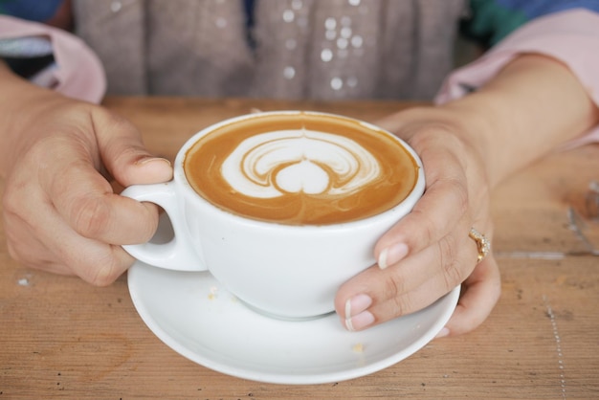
wondering how long the cup rim is
(in cm) Digits only.
11.2
Grasp planning: width of the white ceramic coffee cup? (in cm) Digits only.
10.7
Please tell me the depth of the cup rim as seen from the camera. (in cm) Digits only.
37.3
